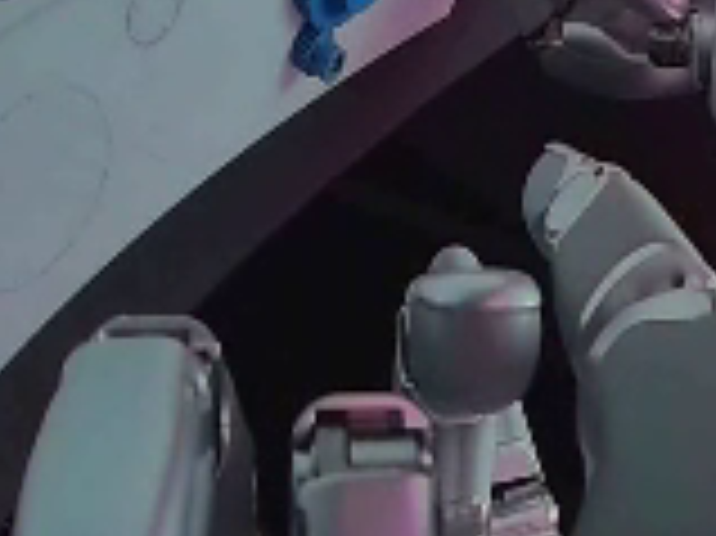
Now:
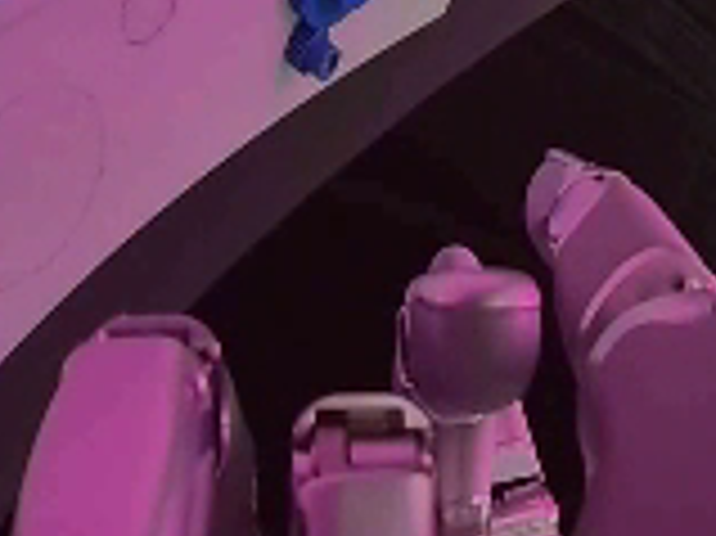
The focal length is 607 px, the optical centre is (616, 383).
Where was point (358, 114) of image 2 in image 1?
[362, 118]
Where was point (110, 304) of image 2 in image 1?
[112, 304]
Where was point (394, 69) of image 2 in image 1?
[399, 72]
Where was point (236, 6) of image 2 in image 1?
[242, 9]
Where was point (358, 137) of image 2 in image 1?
[362, 138]
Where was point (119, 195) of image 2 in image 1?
[124, 198]
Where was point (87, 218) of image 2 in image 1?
[93, 220]
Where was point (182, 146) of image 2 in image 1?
[187, 148]
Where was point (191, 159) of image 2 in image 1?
[196, 162]
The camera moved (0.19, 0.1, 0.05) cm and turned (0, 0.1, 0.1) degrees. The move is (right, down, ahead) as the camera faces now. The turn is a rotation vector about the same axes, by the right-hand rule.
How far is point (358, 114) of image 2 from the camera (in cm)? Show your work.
In image 1: (362, 118)
Lens distortion: too large to triangulate
Estimated depth ≈ 38.6 cm
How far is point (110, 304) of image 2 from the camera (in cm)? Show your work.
In image 1: (112, 304)
Lens distortion: too large to triangulate
Estimated depth ≈ 22.2 cm
